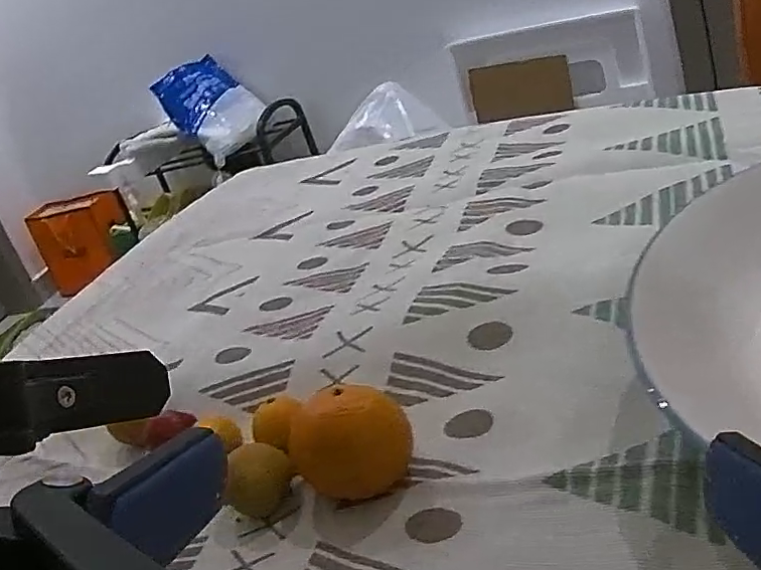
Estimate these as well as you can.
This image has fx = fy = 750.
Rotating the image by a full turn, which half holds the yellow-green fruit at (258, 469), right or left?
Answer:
left
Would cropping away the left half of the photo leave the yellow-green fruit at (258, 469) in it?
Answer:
no
